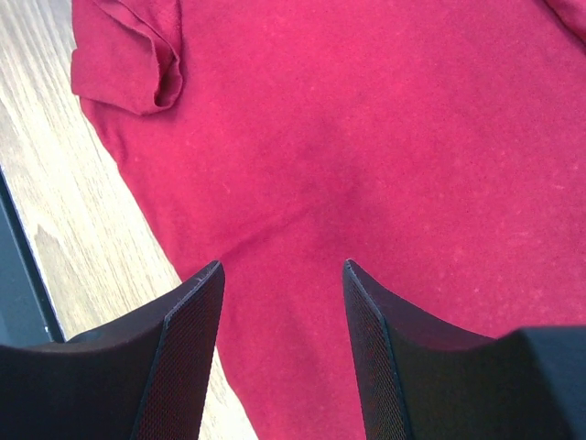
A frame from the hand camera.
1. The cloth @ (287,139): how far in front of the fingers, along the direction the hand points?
Approximately 126 millimetres.
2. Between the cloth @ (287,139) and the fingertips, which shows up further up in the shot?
The cloth @ (287,139).
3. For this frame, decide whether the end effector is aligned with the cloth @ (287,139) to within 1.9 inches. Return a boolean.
True
